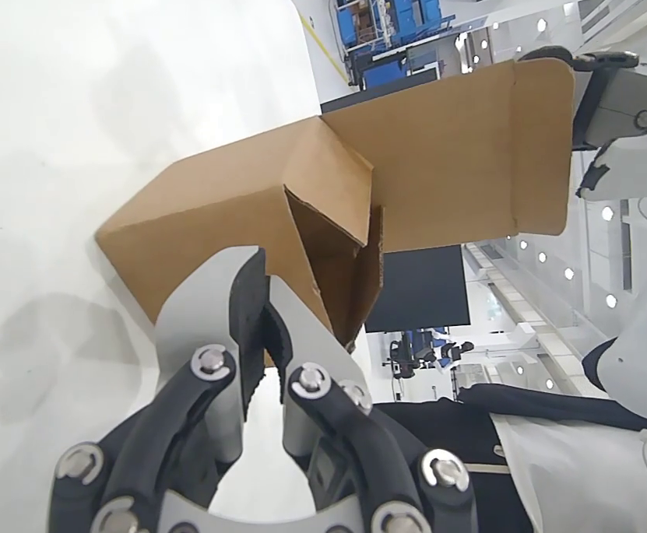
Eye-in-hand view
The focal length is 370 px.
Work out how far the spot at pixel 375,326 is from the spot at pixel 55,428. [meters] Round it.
Approximately 1.18 m.
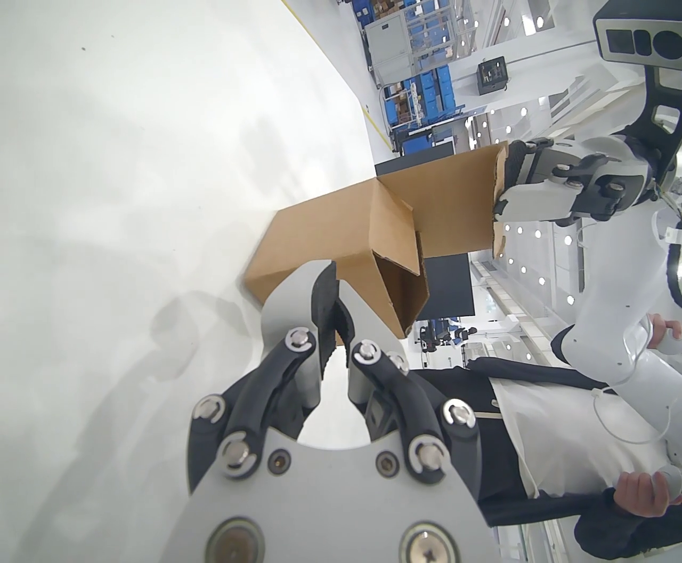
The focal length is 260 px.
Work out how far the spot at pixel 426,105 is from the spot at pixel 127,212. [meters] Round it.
Approximately 7.99 m.
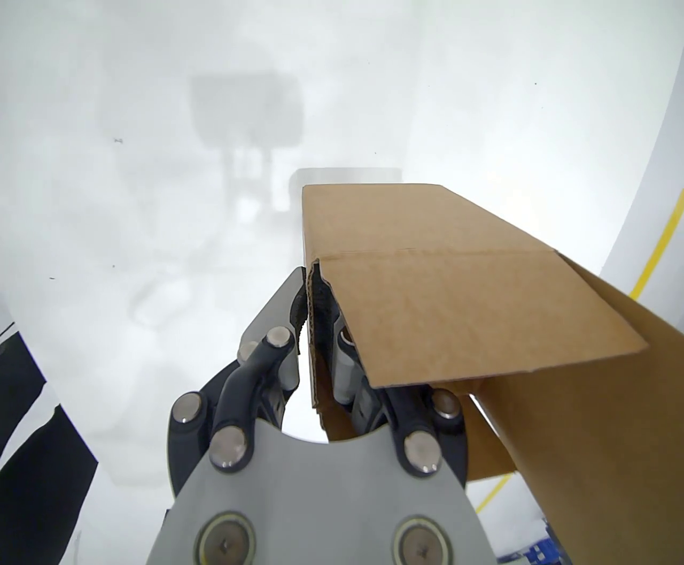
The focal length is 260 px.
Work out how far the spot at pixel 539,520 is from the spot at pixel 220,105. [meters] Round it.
Approximately 4.63 m.
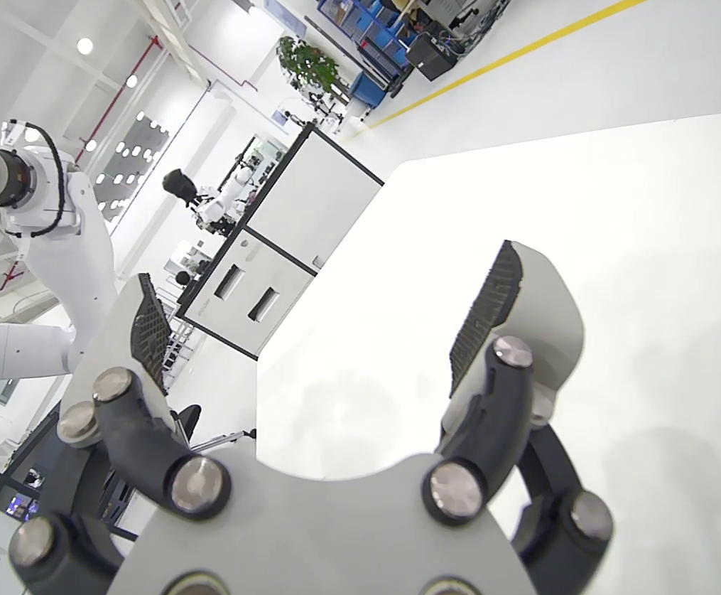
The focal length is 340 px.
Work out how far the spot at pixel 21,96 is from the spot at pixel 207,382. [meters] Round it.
Approximately 3.93 m.
